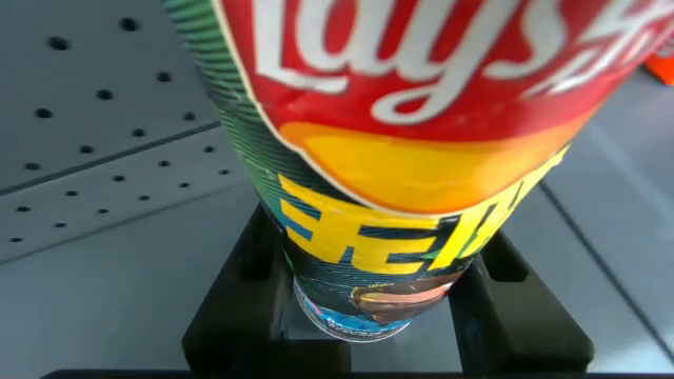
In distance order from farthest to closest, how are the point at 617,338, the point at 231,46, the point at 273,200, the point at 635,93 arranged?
the point at 635,93, the point at 617,338, the point at 273,200, the point at 231,46

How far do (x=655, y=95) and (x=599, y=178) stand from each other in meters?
0.079

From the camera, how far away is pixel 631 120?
8.00 inches

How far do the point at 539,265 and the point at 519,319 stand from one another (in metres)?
0.115

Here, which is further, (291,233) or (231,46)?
(291,233)

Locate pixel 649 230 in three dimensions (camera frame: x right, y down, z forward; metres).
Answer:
(0.161, 0.019, 0.172)

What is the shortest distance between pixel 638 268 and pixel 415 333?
0.114 m

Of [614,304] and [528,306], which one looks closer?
[528,306]

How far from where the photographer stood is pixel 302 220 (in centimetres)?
6.3

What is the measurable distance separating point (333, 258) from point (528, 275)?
4.6cm

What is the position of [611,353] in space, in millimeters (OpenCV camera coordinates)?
(121, 70, 147)

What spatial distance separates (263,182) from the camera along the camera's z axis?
0.062 metres

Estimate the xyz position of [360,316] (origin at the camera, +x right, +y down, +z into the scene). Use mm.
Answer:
(7, 34, 93)

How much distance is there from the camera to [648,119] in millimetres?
203

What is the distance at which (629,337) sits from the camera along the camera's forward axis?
15.0 centimetres

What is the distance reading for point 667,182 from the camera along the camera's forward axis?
184 mm

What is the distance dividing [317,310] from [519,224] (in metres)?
0.125

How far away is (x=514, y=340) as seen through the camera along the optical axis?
0.216 ft

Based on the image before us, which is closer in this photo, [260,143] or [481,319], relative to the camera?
[260,143]

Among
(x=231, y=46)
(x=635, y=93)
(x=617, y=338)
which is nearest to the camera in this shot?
(x=231, y=46)

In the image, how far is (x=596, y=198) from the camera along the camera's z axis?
18.1 centimetres

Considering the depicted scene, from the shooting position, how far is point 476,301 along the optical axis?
0.258 feet

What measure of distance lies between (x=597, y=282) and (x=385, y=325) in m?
0.126
